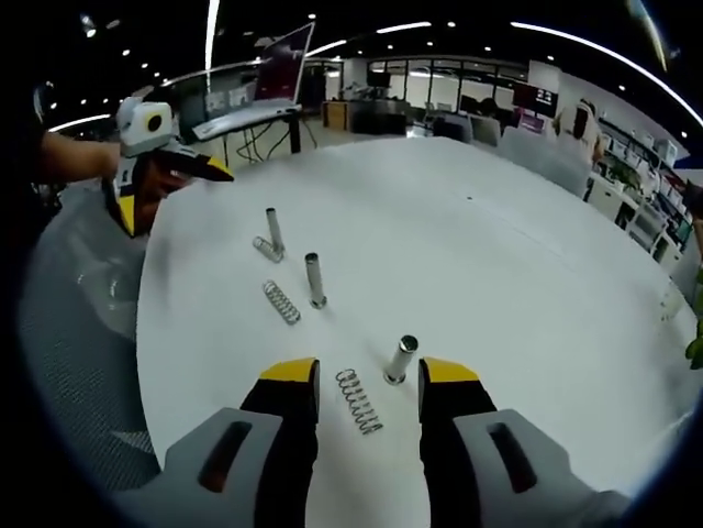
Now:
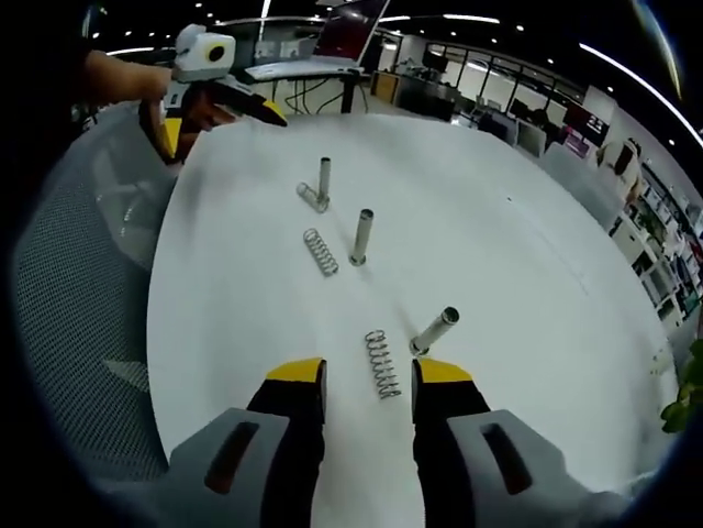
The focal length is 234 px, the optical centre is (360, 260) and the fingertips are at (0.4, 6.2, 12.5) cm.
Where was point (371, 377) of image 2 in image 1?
[349, 414]
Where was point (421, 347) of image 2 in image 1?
[395, 376]
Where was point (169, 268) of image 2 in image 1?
[151, 338]
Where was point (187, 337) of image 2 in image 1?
[177, 400]
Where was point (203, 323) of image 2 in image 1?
[189, 386]
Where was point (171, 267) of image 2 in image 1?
[153, 337]
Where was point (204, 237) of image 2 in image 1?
[177, 304]
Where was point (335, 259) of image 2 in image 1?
[296, 306]
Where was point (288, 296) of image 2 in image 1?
[257, 351]
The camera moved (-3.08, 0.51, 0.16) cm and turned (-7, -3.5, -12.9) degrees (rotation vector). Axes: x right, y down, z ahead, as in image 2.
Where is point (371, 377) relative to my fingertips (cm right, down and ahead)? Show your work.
Same point in image 1: (349, 414)
Lens distortion: too large to triangulate
Estimated depth ≈ 15.8 cm
Right of the camera ≈ 0.9 cm
Down from the camera ≈ 8.7 cm
Offset = (right, down, depth) - fingertips = (0.9, 8.7, 15.8) - (0.4, 6.2, 12.5) = (0.5, 2.5, 3.3) cm
Between the fingers? no
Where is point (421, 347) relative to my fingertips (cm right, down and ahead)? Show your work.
Same point in image 1: (395, 376)
Lens distortion: too large to triangulate
Estimated depth ≈ 16.9 cm
Right of the camera ≈ 4.8 cm
Down from the camera ≈ 6.8 cm
Offset = (right, down, depth) - fingertips = (4.8, 6.8, 16.9) - (0.4, 6.2, 12.5) = (4.4, 0.6, 4.4) cm
Between the fingers? no
